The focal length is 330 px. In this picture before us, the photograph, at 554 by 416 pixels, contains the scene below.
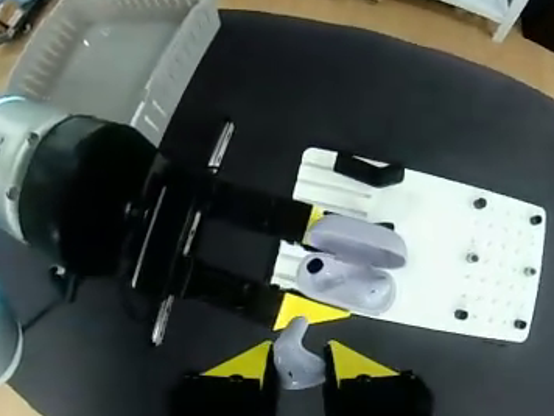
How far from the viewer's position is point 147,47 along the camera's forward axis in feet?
1.43

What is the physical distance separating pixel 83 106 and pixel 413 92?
1.551ft

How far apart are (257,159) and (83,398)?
389mm

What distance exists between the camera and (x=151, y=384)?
32.4cm

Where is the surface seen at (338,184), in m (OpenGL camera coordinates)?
(0.063, 0.024, -0.335)

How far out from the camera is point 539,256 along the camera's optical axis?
0.938ft

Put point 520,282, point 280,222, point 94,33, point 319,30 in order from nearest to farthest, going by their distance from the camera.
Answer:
point 280,222, point 520,282, point 319,30, point 94,33

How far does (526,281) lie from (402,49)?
32.4cm

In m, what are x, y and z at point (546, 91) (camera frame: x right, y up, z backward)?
(1.188, 0.559, -1.040)

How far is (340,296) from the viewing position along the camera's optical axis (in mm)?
149

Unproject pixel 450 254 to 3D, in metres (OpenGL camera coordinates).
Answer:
(0.178, -0.047, -0.304)

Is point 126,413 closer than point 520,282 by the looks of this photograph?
No

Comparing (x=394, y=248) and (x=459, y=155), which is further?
(x=459, y=155)

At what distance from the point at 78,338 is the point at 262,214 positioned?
35.1 cm

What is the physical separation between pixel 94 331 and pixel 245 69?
379 millimetres

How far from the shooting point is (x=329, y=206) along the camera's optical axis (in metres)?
0.33

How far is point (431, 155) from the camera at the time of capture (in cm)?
33.5

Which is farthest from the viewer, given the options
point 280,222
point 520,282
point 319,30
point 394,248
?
point 319,30

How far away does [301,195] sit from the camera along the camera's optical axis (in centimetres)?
33.8

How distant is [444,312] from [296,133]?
0.25 m

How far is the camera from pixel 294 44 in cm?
39.1

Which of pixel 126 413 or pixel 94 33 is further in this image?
pixel 94 33

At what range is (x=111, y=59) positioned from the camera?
1.466 feet
